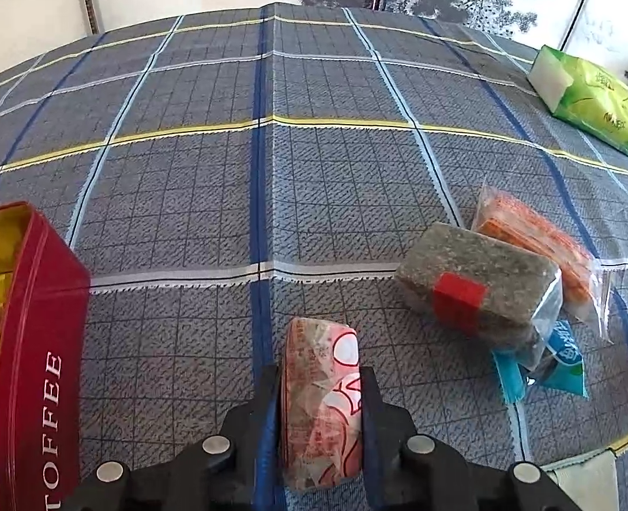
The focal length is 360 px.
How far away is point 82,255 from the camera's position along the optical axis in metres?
0.15

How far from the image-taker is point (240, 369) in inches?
5.05

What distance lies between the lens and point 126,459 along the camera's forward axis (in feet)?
0.34

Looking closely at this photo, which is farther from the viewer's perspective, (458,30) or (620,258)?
(458,30)

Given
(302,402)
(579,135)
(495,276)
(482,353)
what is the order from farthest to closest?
(579,135)
(482,353)
(495,276)
(302,402)

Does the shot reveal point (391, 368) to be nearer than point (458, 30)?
Yes

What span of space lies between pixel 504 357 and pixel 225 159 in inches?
6.79

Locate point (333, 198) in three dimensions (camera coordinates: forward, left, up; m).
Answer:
(0.181, -0.010, 0.029)

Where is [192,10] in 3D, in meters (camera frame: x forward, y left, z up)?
(0.478, 0.206, 0.426)

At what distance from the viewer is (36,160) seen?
0.637 feet

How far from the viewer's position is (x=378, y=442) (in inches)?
2.87

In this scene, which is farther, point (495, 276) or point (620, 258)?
point (620, 258)

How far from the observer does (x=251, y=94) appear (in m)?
0.23

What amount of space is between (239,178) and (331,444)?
0.14 metres

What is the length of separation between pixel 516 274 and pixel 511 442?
71mm

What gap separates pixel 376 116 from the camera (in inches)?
8.99

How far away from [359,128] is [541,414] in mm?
192

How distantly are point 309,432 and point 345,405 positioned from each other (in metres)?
0.01

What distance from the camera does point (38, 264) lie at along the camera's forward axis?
0.10 metres

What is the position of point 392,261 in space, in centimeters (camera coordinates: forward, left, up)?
(16.1, -3.6, -0.3)

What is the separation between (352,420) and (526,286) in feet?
0.24

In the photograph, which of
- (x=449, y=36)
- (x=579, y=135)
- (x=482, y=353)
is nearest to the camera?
(x=482, y=353)

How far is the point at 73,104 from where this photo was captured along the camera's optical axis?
23.5 centimetres
